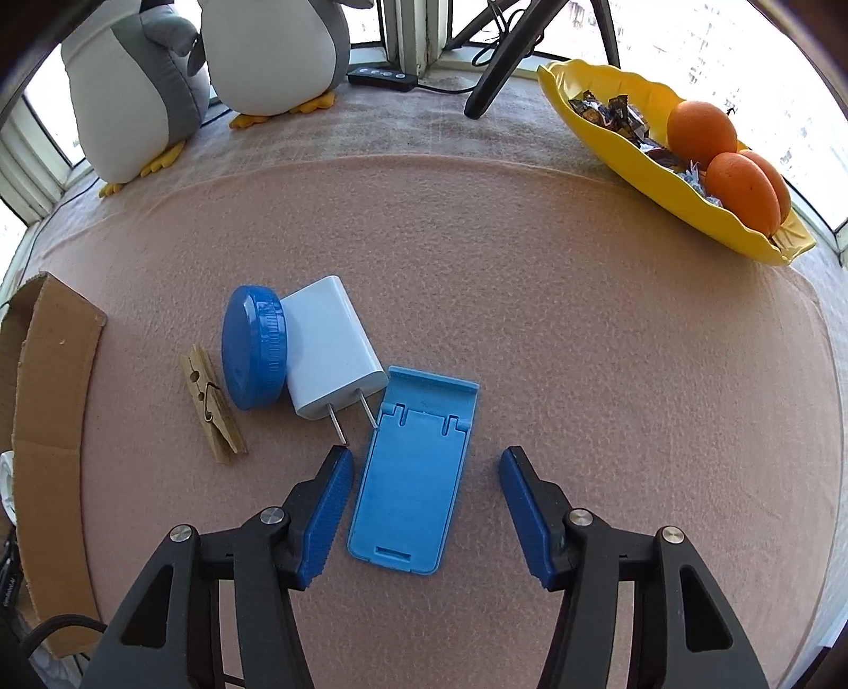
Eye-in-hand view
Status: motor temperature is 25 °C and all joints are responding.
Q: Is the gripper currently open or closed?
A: The gripper is open.
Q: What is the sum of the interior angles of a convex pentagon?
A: 540 degrees
Q: To pick up the light blue phone stand seen at (411, 477), how wide is it across?
A: 3.6 cm
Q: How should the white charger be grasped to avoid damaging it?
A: By its body, avoiding the metal prongs.
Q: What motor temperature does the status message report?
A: The reported motor temperature is 25 °C.
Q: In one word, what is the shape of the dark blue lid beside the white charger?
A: Round
